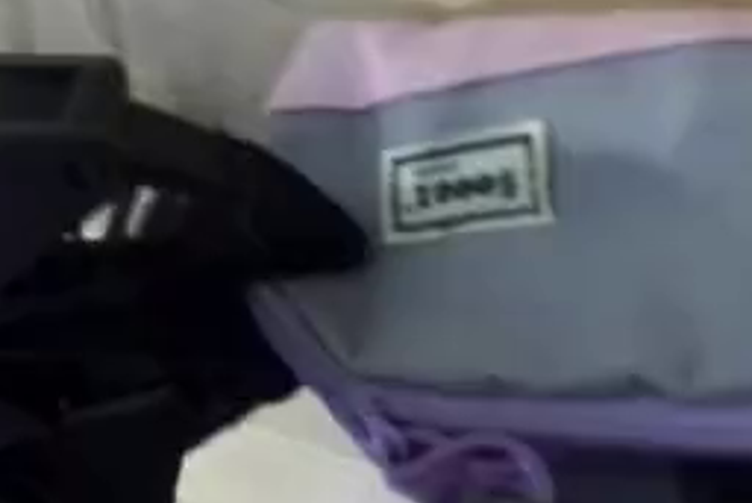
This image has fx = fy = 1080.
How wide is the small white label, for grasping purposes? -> Roughly 2.0 centimeters.
